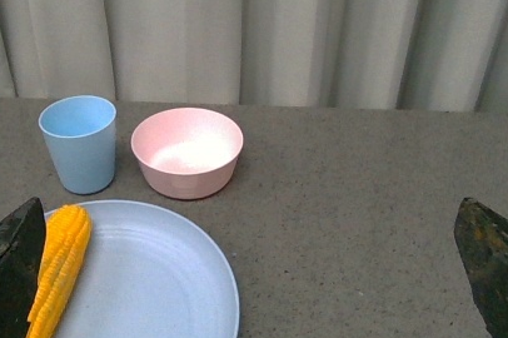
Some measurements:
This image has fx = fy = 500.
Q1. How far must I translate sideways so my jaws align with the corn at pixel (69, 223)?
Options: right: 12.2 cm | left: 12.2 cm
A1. left: 12.2 cm

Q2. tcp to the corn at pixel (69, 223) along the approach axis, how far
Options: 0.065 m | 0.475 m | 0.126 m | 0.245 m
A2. 0.245 m

